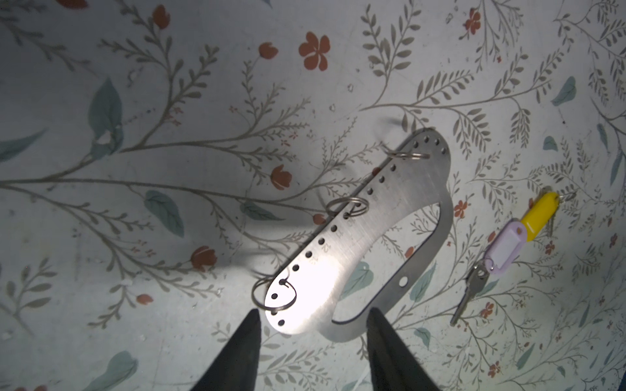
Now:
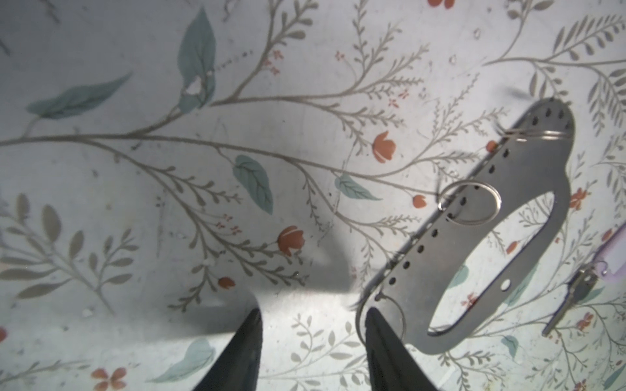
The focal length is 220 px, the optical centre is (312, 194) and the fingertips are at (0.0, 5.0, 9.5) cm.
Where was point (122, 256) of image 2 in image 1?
[40, 282]
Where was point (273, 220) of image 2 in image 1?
[185, 242]
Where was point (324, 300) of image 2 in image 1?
[241, 308]
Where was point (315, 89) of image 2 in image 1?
[214, 135]
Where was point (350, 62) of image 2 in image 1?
[243, 113]
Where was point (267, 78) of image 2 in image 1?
[170, 128]
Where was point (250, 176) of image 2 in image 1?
[161, 207]
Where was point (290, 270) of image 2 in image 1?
[205, 284]
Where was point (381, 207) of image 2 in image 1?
[285, 226]
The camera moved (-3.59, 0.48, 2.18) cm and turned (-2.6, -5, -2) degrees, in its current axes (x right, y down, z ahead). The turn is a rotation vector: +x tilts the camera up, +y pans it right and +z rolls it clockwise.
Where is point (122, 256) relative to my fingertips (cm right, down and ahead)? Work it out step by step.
In image 1: (40, 282)
Lens distortion: small
Corrected for the turn = (40, 282) rotated by (2.6, 5, 2) degrees = (85, 255)
Shift in x = 85 - 122 = -37 px
Pixels from centre = 85 - 312 = -227 px
Depth = (focal length · move right - pixels from centre · move ahead) / shift = (220 · (-3.59) - (-227) · 2.18) / (-37) = (-789.8 - (-494.86)) / (-37) = -294.94 / (-37) = 8.0 cm
Right of the camera = (x - centre x) · depth / focal length = (122 - 312) · 8.0 / 220 = -6.9 cm
Down from the camera = (y - centre y) · depth / focal length = (256 - 194) · 8.0 / 220 = 2.3 cm
Offset = (right, down, depth) - fingertips = (-6.9, 2.3, 8.0) - (0.0, 5.0, 9.5) = (-6.9, -2.7, -1.5) cm
Between the fingers? no
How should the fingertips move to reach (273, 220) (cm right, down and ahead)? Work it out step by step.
In image 1: (185, 242)
Lens distortion: small
Corrected for the turn = (185, 242) rotated by (2.6, 5, 2) degrees = (209, 226)
Shift in x = 209 - 273 = -64 px
Pixels from centre = 209 - 312 = -103 px
Depth = (focal length · move right - pixels from centre · move ahead) / shift = (220 · (-3.59) - (-103) · 2.18) / (-64) = (-789.8 - (-224.54)) / (-64) = -565.26 / (-64) = 8.8 cm
Right of the camera = (x - centre x) · depth / focal length = (273 - 312) · 8.8 / 220 = -1.6 cm
Down from the camera = (y - centre y) · depth / focal length = (220 - 194) · 8.8 / 220 = 1.0 cm
Offset = (right, down, depth) - fingertips = (-1.6, 1.0, 8.8) - (0.0, 5.0, 9.5) = (-1.6, -4.0, -0.7) cm
Between the fingers? no
